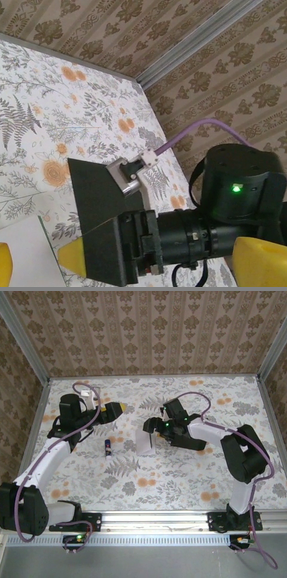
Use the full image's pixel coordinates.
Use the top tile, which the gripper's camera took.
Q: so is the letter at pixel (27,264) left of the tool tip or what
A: yes
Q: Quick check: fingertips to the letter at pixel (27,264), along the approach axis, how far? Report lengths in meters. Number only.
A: 0.131
